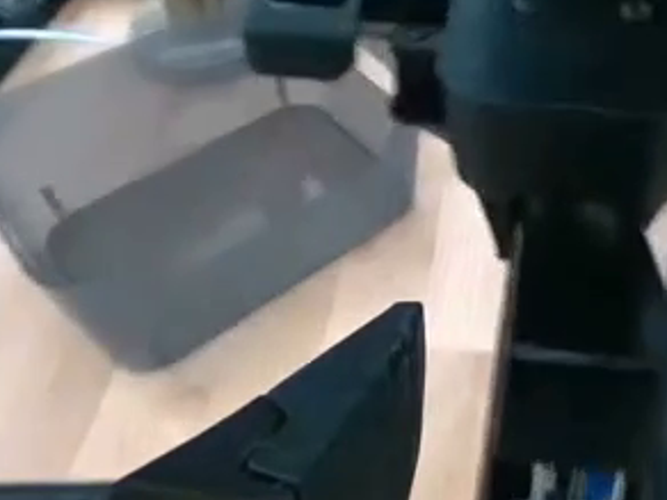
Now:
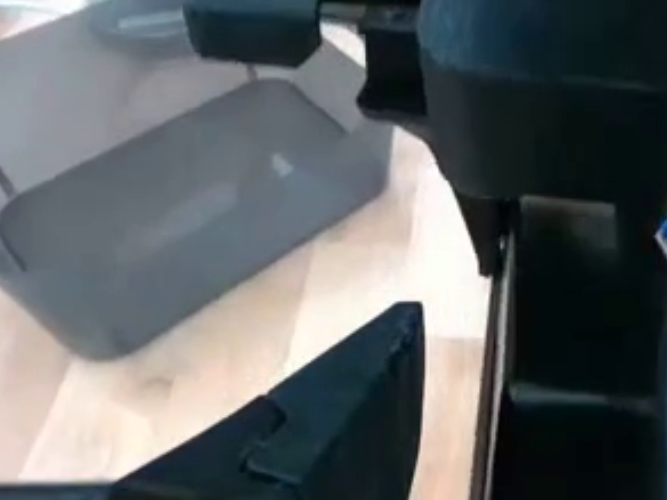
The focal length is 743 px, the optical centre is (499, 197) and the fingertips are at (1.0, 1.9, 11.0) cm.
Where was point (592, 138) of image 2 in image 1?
[587, 156]
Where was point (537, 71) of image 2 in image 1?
[532, 98]
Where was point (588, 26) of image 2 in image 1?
[583, 59]
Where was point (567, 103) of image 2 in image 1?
[557, 125]
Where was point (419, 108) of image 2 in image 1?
[440, 118]
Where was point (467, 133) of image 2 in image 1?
[479, 153]
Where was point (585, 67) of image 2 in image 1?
[573, 95]
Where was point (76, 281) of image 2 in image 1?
[122, 295]
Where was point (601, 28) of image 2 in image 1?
[595, 61]
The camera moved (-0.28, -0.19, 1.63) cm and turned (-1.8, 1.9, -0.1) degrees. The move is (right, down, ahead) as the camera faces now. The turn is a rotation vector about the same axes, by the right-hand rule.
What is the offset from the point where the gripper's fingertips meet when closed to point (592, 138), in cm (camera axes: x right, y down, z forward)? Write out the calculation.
Match in image 1: (587, 156)
Lens distortion: small
Without the rotation = (587, 156) rotated by (1.8, -1.9, 0.1) degrees = (562, 133)
Disparity in x = 562 - 592 = -30 px
Pixels from centre = 562 - 499 = 63 px
Depth = (focal length * move right - pixels from centre * move ahead) / disparity = (743 * (-0.28) - 63 * 1.63) / (-30) = (-208.04 - 102.69) / (-30) = -310.73 / (-30) = 10.4 cm
Right of the camera = (x - centre x) * depth / focal length = (592 - 499) * 10.4 / 743 = 1.3 cm
Down from the camera = (y - centre y) * depth / focal length = (138 - 197) * 10.4 / 743 = -0.8 cm
Offset = (right, down, depth) - fingertips = (1.3, -0.8, 10.4) - (1.0, 1.9, 11.0) = (0.3, -2.7, -0.6) cm
Would closing now pinch that exact spot? no
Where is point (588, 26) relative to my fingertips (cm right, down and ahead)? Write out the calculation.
Match in image 1: (583, 59)
Lens distortion: small
Without the rotation = (583, 59) rotated by (1.8, -1.9, 0.1) degrees = (559, 35)
Disparity in x = 559 - 588 = -29 px
Pixels from centre = 559 - 499 = 60 px
Depth = (focal length * move right - pixels from centre * move ahead) / disparity = (743 * (-0.28) - 60 * 1.63) / (-29) = (-208.04 - 97.8) / (-29) = -305.84 / (-29) = 10.5 cm
Right of the camera = (x - centre x) * depth / focal length = (588 - 499) * 10.5 / 743 = 1.3 cm
Down from the camera = (y - centre y) * depth / focal length = (26 - 197) * 10.5 / 743 = -2.4 cm
Offset = (right, down, depth) - fingertips = (1.3, -2.4, 10.5) - (1.0, 1.9, 11.0) = (0.3, -4.3, -0.5) cm
Would closing now pinch that exact spot? no
